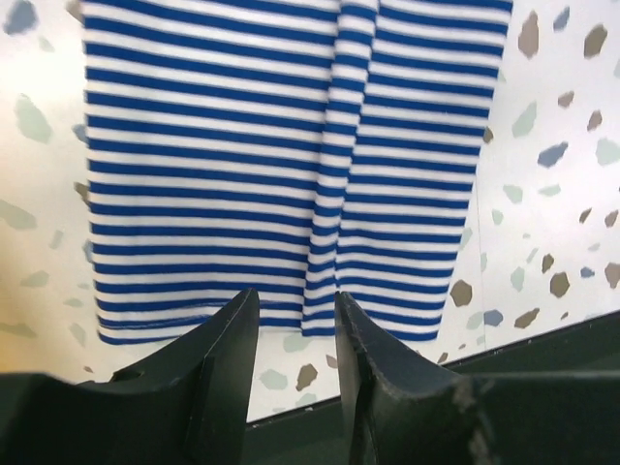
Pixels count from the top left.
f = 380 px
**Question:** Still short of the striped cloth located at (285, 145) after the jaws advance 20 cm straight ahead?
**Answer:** no

